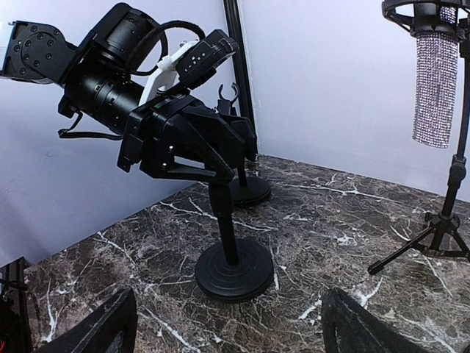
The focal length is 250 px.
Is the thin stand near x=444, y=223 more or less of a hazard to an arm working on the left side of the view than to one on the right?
less

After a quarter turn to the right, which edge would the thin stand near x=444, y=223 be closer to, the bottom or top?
bottom

